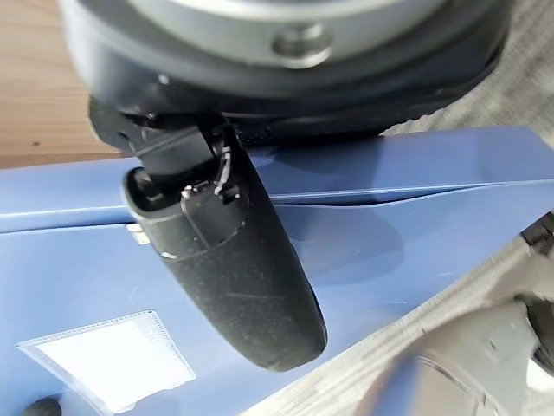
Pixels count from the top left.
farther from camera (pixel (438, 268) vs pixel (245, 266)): pixel (438, 268)
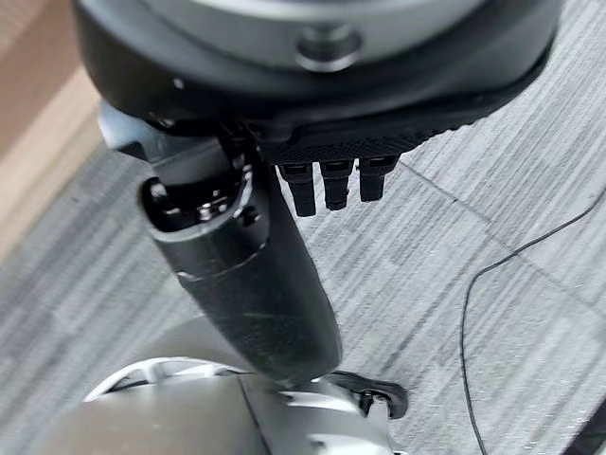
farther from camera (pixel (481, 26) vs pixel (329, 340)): pixel (329, 340)
